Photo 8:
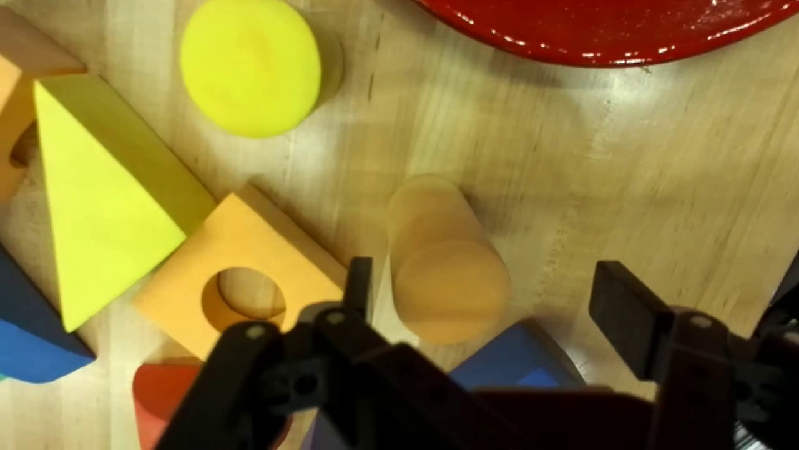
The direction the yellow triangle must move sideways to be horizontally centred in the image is right.
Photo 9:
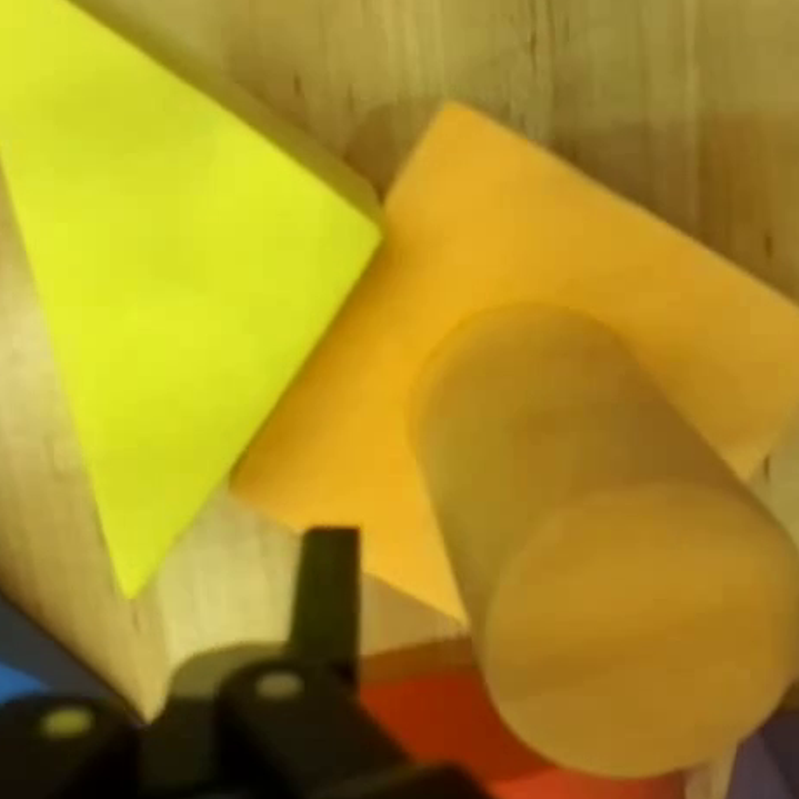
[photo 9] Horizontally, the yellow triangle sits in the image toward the left.
